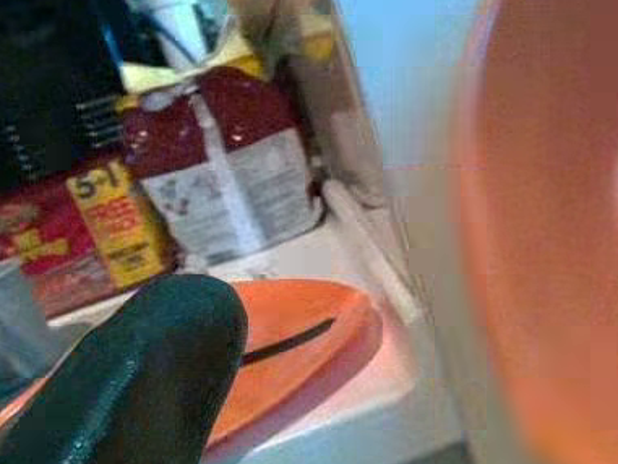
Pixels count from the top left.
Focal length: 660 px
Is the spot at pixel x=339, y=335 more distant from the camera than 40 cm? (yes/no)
no
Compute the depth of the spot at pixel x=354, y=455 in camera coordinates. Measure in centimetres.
28.7 cm
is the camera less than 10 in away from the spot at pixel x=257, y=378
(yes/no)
no
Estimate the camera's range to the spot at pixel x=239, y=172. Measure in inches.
23.4 in
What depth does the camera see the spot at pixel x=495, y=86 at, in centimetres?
16.6 cm
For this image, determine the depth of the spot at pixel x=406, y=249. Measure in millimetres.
264 mm
